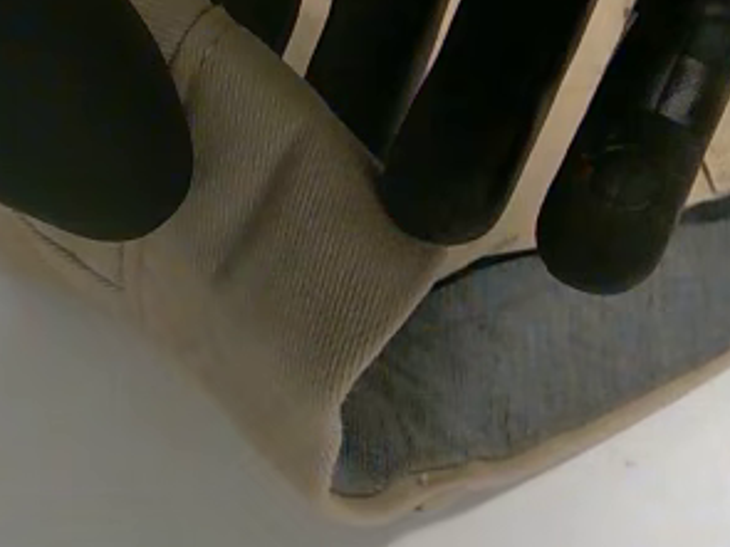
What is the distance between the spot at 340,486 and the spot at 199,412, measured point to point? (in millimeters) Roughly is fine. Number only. 29
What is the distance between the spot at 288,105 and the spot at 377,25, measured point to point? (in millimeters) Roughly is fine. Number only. 30
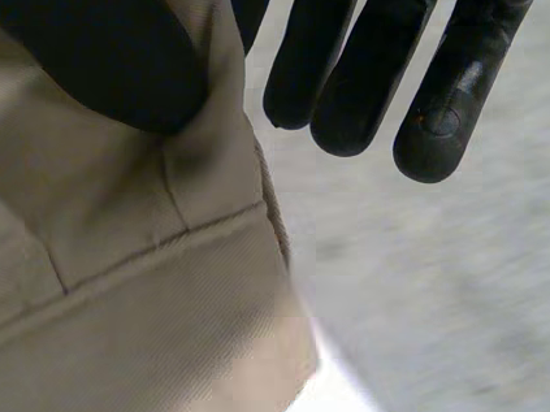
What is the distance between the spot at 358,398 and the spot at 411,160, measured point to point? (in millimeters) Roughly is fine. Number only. 487
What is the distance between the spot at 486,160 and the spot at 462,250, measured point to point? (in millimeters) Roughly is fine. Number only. 92
